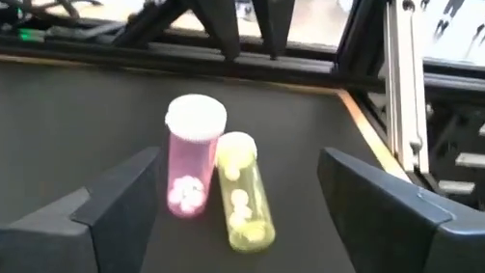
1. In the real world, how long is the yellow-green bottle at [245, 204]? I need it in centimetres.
7.0 cm
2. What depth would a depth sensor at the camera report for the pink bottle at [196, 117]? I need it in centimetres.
14.3 cm
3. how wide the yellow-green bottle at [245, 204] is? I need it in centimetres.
2.2 cm
